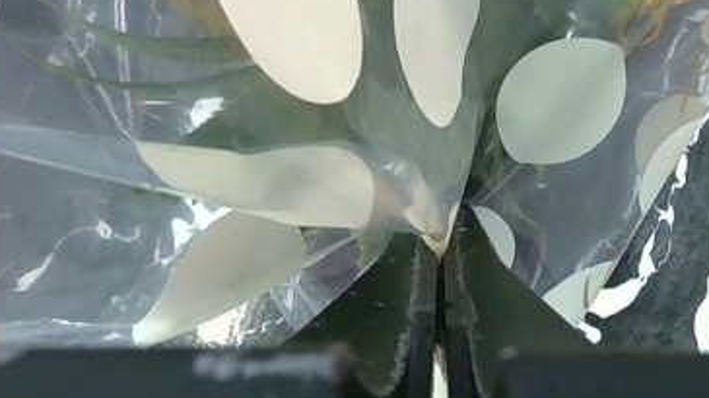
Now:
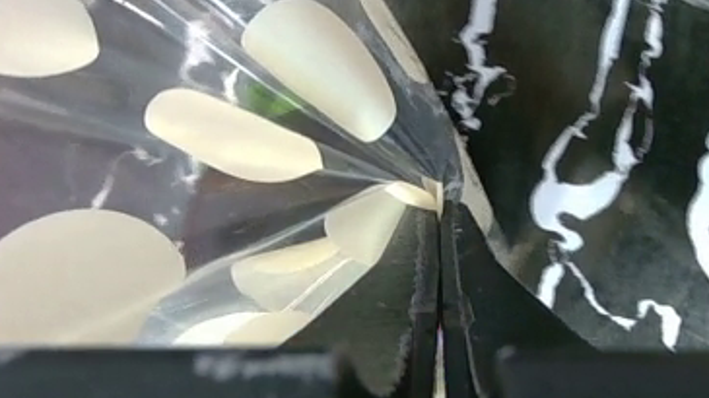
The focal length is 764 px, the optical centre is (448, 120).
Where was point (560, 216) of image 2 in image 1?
[585, 315]
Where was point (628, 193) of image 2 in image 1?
[645, 297]
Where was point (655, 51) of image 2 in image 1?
[680, 183]
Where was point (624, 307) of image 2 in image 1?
hidden
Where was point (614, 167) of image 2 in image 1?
[636, 275]
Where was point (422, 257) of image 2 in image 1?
on the gripper
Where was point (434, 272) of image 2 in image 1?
on the gripper
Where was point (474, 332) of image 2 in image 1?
on the gripper
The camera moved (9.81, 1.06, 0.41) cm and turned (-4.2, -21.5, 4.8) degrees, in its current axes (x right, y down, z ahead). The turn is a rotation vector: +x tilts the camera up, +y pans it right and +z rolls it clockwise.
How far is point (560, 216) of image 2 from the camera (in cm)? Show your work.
Match in image 1: (585, 315)
Lens distortion: small
With the camera's turn undone = (585, 315) rotated by (4.2, 21.5, -4.8) degrees = (931, 255)
Disparity in x = 931 − 560 = 371 px
Pixels from centre = 931 − 448 = 483 px
Depth = (focal length × move right − pixels from centre × move ahead) ÷ disparity = (764 × 9.81 − 483 × 0.41) ÷ 371 = (7494.84 − 198.03) ÷ 371 = 7296.81 ÷ 371 = 19.7 cm
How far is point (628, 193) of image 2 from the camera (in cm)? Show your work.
Match in image 1: (645, 297)
Lens distortion: small
With the camera's turn undone = (645, 297) rotated by (4.2, 21.5, -4.8) degrees = (1012, 234)
Disparity in x = 1012 − 628 = 384 px
Pixels from centre = 1012 − 448 = 564 px
Depth = (focal length × move right − pixels from centre × move ahead) ÷ disparity = (764 × 9.81 − 564 × 0.41) ÷ 384 = (7494.84 − 231.24) ÷ 384 = 7263.6 ÷ 384 = 18.9 cm
